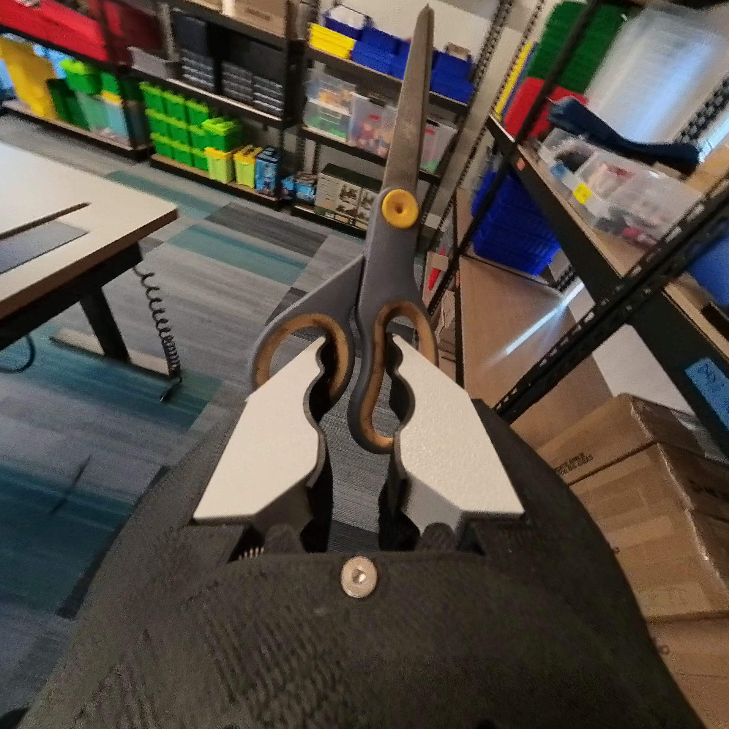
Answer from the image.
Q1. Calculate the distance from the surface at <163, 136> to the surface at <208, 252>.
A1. 1.47 meters

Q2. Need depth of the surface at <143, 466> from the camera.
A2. 1.16 meters

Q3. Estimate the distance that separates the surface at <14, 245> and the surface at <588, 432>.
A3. 1.30 meters

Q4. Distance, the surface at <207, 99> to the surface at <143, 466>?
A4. 2.75 meters

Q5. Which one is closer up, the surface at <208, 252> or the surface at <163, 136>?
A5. The surface at <208, 252>

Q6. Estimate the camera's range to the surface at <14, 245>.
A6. 0.69 meters

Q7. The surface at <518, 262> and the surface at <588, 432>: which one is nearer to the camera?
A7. The surface at <588, 432>

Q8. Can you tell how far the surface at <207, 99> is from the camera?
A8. 2.37 meters

